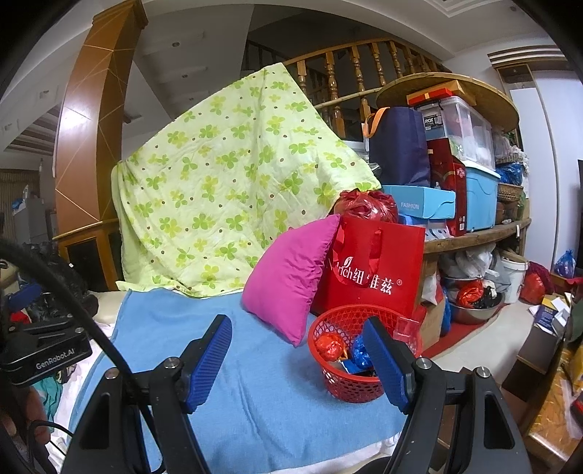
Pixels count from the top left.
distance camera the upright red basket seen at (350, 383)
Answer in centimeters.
about 35.3 cm

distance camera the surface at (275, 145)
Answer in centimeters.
about 100.1 cm

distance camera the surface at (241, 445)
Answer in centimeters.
about 29.9 cm

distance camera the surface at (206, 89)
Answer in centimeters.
about 286.1 cm

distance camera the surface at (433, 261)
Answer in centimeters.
about 77.7 cm

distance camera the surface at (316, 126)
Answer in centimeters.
about 102.0 cm

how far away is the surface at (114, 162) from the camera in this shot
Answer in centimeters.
about 98.9 cm

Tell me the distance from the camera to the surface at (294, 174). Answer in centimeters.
about 94.0 cm

